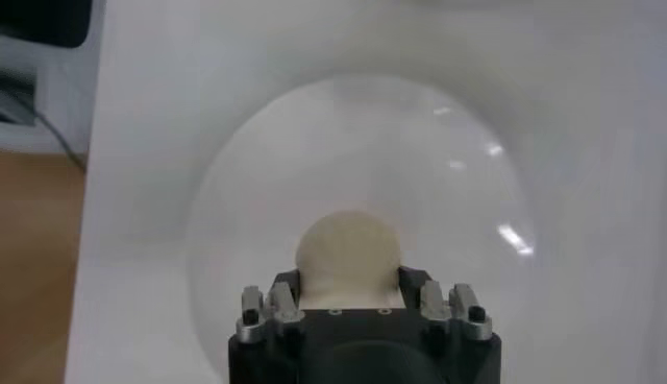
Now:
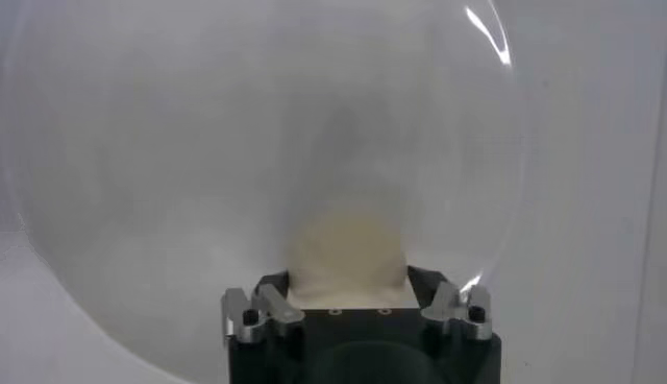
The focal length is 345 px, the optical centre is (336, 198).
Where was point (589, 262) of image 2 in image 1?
[593, 364]
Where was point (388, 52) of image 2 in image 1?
[430, 193]
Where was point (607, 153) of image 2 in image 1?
[610, 272]
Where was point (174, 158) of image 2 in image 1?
[275, 262]
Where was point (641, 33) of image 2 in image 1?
[640, 176]
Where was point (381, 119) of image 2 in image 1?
[422, 240]
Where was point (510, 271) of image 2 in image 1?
[519, 365]
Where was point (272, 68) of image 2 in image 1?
[347, 203]
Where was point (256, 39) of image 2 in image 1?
[339, 183]
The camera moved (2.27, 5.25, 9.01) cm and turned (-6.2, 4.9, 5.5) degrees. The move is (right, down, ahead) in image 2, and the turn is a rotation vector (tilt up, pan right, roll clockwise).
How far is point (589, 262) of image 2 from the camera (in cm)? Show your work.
Match in image 1: (593, 364)
Lens distortion: small
With the camera's turn undone = (593, 364) rotated by (6.2, -4.9, -5.5) degrees = (552, 291)
Parallax in x = 552 - 589 = -37 px
Pixels from centre = 552 - 336 = 216 px
Depth = (focal length * move right - pixels from centre * move ahead) / parallax = (345 * 2.27 - 216 * 9.01) / (-37) = (783.15 - 1946.16) / (-37) = -1163.01 / (-37) = 31.4 cm
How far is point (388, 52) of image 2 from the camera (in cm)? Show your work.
Match in image 1: (430, 193)
Lens distortion: small
With the camera's turn undone = (430, 193) rotated by (6.2, -4.9, -5.5) degrees = (397, 148)
Parallax in y = 148 - 52 = 96 px
Pixels from centre = 148 - 198 = -50 px
Depth = (focal length * move down - pixels from centre * move ahead) / parallax = (345 * 5.25 - (-50) * 9.01) / 96 = (1811.25 - (-450.5)) / 96 = 2261.75 / 96 = 23.6 cm
